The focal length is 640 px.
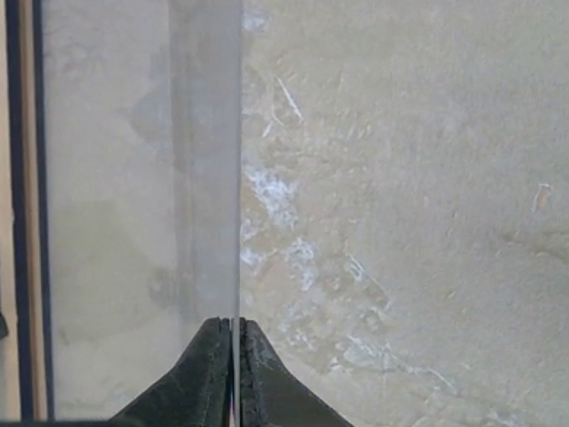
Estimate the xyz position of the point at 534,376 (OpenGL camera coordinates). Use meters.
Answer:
(0.082, -0.054, -0.213)

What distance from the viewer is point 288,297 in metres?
0.27

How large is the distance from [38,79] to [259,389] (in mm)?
296

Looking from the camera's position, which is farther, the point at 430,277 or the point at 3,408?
the point at 3,408

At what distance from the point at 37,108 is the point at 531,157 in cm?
25.6

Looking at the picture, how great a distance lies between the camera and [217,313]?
28.7cm

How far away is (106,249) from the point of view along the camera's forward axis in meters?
0.33

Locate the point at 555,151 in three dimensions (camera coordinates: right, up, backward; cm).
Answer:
(8.4, 1.9, -20.4)

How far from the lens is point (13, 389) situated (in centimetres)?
35.1

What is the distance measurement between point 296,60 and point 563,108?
10.0 centimetres

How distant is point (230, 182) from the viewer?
27.7cm

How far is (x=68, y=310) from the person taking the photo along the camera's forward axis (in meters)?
0.35

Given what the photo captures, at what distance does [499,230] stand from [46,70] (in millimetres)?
252

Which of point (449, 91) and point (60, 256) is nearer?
point (449, 91)

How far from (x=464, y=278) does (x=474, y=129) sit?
0.167ft

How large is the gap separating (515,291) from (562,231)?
0.03 meters

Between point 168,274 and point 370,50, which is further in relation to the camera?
point 168,274

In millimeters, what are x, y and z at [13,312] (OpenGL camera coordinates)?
(-152, -55, -344)

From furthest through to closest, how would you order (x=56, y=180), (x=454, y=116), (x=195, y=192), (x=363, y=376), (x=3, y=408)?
1. (x=3, y=408)
2. (x=56, y=180)
3. (x=195, y=192)
4. (x=363, y=376)
5. (x=454, y=116)

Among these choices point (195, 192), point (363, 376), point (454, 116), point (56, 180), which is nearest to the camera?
point (454, 116)

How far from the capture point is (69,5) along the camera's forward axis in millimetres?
326

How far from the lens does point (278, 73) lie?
258 mm

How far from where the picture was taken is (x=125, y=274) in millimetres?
319
